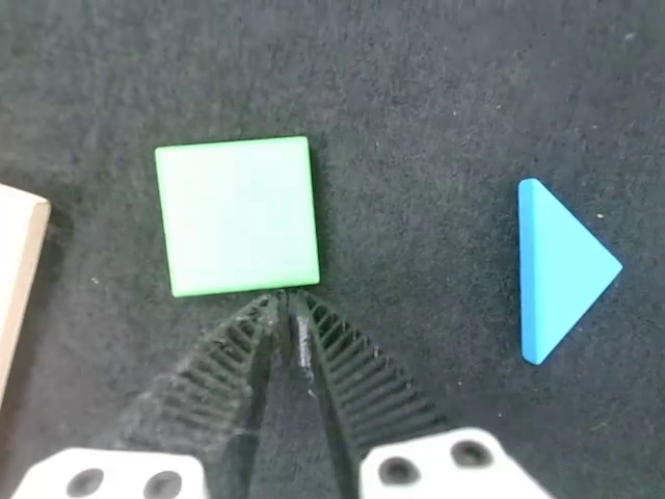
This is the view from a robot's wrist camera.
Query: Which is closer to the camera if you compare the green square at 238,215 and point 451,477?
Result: point 451,477
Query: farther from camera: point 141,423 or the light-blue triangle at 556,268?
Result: the light-blue triangle at 556,268
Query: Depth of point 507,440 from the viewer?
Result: roughly 5.3 inches
